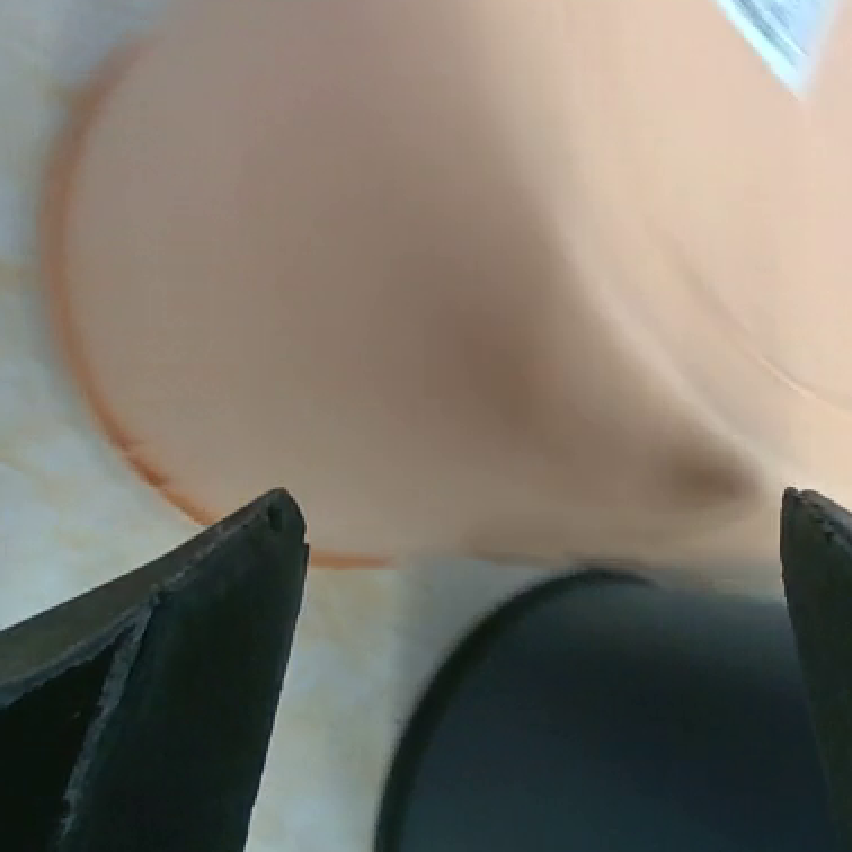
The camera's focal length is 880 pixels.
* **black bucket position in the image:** (643, 758)
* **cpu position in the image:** no cpu visible
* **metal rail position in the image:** metal rail not found
